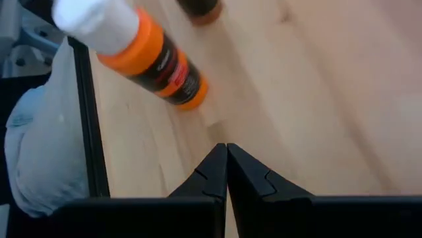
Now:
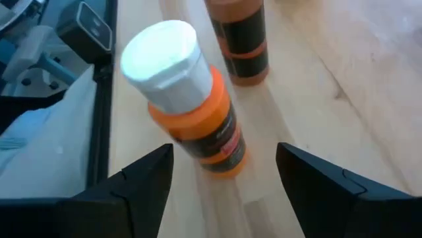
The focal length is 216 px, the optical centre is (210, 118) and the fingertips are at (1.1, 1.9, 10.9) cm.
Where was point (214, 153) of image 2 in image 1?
[165, 85]
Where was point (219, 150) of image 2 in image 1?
[167, 82]
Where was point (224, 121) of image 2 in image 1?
[160, 55]
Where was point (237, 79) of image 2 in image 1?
[194, 20]
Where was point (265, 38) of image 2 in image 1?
out of view
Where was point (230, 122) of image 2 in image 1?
[169, 57]
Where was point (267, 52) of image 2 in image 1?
out of view
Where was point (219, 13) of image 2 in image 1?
out of view
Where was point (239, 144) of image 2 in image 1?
[190, 76]
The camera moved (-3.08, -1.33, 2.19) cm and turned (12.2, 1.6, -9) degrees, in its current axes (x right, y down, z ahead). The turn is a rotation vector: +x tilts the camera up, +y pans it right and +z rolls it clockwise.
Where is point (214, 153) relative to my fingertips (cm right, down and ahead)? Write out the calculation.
Same point in image 1: (165, 85)
Lens distortion: small
With the camera's turn undone = (165, 85) rotated by (-12.2, -1.6, 9) degrees = (161, 124)
Shift in x = 161 - 214 = -53 px
Pixels from centre = 161 - 210 = -49 px
Depth = (focal length · move right - pixels from centre · move ahead) / shift = (216 · (-3.08) - (-49) · 2.19) / (-53) = (-665.28 - (-107.31)) / (-53) = -557.97 / (-53) = 10.5 cm
Right of the camera = (x - centre x) · depth / focal length = (214 - 210) · 10.5 / 216 = 0.2 cm
Down from the camera = (y - centre y) · depth / focal length = (153 - 118) · 10.5 / 216 = 1.7 cm
Offset = (right, down, depth) - fingertips = (0.2, 1.7, 10.5) - (1.1, 1.9, 10.9) = (-0.9, -0.2, -0.4) cm
Is that point where the fingertips would close? yes
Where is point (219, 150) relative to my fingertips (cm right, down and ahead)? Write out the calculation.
Same point in image 1: (167, 82)
Lens distortion: small
With the camera's turn undone = (167, 82) rotated by (-12.2, -1.6, 9) degrees = (164, 121)
Shift in x = 164 - 219 = -55 px
Pixels from centre = 164 - 210 = -46 px
Depth = (focal length · move right - pixels from centre · move ahead) / shift = (216 · (-3.08) - (-46) · 2.19) / (-55) = (-665.28 - (-100.74)) / (-55) = -564.54 / (-55) = 10.3 cm
Right of the camera = (x - centre x) · depth / focal length = (219 - 210) · 10.3 / 216 = 0.4 cm
Down from the camera = (y - centre y) · depth / focal length = (150 - 118) · 10.3 / 216 = 1.5 cm
Offset = (right, down, depth) - fingertips = (0.4, 1.5, 10.3) - (1.1, 1.9, 10.9) = (-0.7, -0.4, -0.6) cm
Is that point where the fingertips would close? yes
